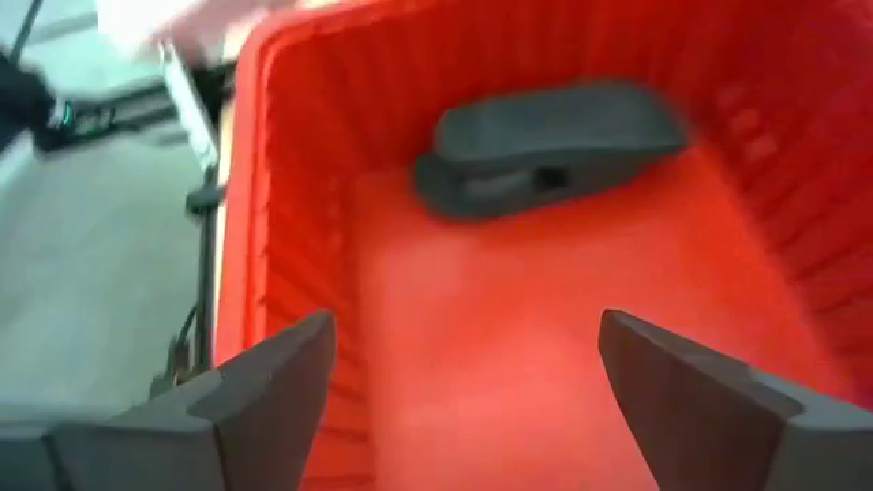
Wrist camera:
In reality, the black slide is 0.11 meters wide.
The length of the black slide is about 0.25 meters.
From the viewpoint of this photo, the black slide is 0.39 meters away.
